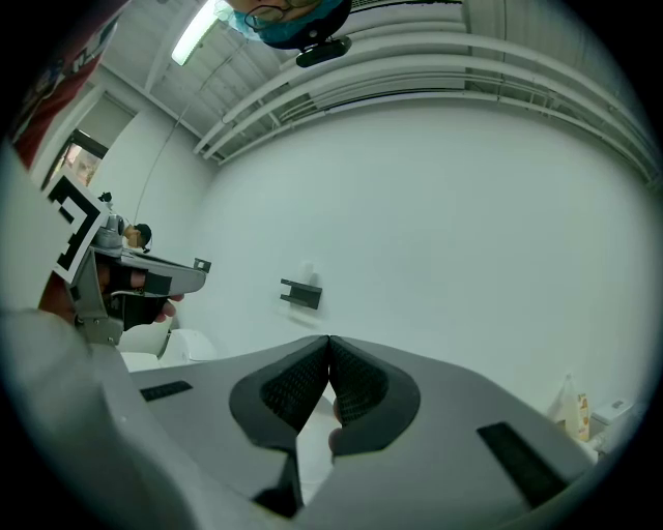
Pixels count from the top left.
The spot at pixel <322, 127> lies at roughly 114.9 centimetres from the camera.
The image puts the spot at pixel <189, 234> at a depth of 164.5 centimetres.
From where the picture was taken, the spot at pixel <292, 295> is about 71.1 centimetres away.
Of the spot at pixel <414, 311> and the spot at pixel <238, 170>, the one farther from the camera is the spot at pixel <238, 170>.
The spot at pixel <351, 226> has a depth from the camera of 71.2 centimetres.
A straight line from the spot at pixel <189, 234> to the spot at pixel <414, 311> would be 254.4 centimetres long.
